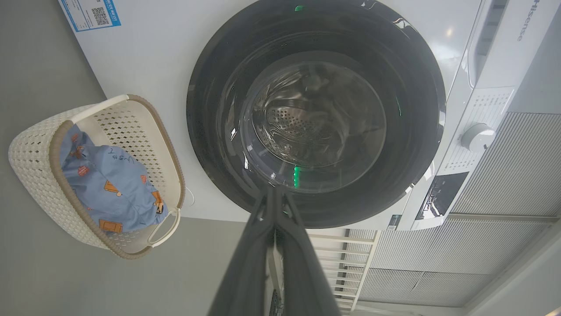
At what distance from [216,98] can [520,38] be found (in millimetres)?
481

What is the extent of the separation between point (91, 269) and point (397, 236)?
1623 millimetres

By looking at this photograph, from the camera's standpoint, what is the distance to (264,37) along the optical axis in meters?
0.320

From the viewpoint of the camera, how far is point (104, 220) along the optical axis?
381 mm

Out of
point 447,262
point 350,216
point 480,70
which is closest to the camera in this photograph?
point 480,70

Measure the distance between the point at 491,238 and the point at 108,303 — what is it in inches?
83.49

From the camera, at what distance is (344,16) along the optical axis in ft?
0.943

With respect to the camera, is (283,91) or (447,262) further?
(447,262)

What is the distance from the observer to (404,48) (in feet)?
0.995

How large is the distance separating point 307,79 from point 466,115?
290 mm

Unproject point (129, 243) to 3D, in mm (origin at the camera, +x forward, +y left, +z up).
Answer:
(417, 295, -176)

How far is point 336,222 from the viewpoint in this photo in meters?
0.508

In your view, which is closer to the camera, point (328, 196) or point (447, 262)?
point (328, 196)

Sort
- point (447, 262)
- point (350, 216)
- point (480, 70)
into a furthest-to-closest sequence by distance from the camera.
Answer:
point (447, 262) → point (350, 216) → point (480, 70)

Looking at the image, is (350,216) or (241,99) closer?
(241,99)

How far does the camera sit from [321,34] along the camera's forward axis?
1.032ft

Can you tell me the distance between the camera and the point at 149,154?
19.21 inches

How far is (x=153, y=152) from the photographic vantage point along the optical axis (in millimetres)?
487

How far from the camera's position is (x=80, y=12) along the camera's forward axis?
0.343 m

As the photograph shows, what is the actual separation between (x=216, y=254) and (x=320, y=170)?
834 mm

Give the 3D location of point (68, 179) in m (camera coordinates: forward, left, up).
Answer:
(0.347, 0.353, -0.043)

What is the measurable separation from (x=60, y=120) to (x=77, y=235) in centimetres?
20.4

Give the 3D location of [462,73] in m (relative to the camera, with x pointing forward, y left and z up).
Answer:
(0.331, -0.285, 0.127)
